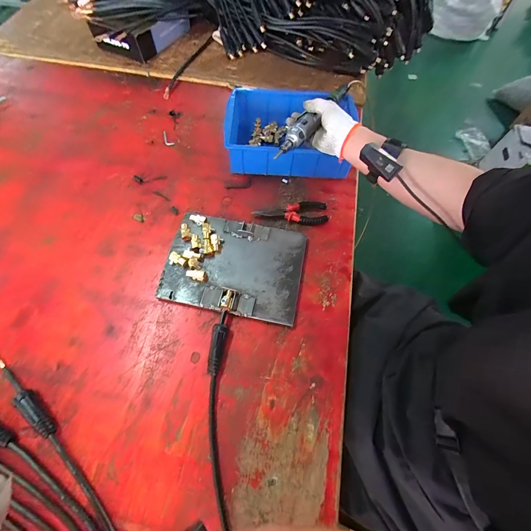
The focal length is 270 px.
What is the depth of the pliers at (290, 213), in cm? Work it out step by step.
Edge pixels: (253, 215), (327, 215)
True size across the view: about 16.2 cm
Size in the image = 327 - 253 = 74 px
Depth = focal length * true size / size in the image = 270 * 16.2 / 74 = 59.1 cm
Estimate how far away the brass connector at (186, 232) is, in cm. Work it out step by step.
Edge pixels: (182, 223), (188, 241)
True size across the view: about 3.8 cm
Size in the image = sqrt((188 - 182)^2 + (241 - 223)^2) = 19 px
Depth = focal length * true size / size in the image = 270 * 3.8 / 19 = 54.0 cm
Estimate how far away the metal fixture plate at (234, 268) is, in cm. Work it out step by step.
Edge pixels: (168, 254), (301, 280)
True size across the view: about 26.5 cm
Size in the image = sqrt((301 - 168)^2 + (280 - 254)^2) = 136 px
Depth = focal length * true size / size in the image = 270 * 26.5 / 136 = 52.6 cm
